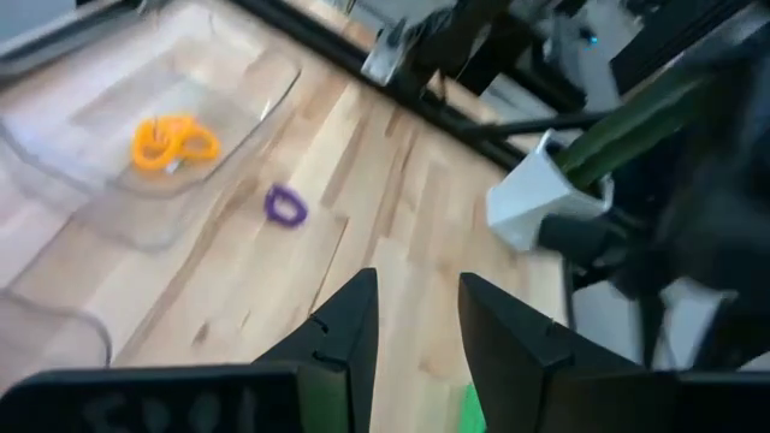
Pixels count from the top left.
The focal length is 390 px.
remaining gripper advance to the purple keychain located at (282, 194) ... 374 millimetres
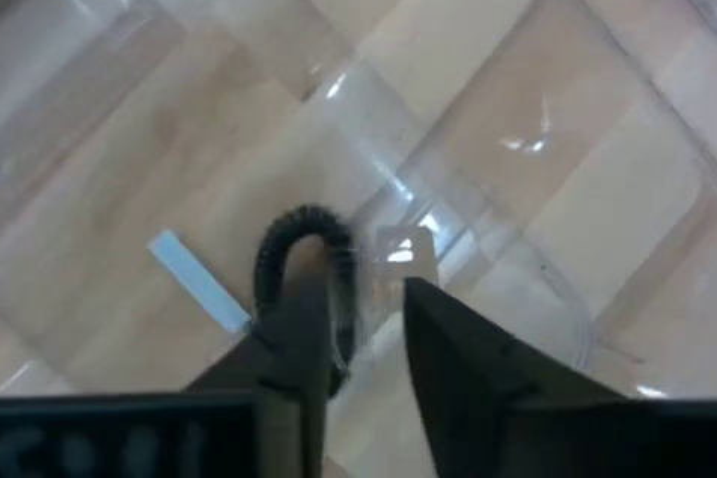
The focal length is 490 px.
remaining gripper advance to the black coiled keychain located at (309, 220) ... 77 millimetres
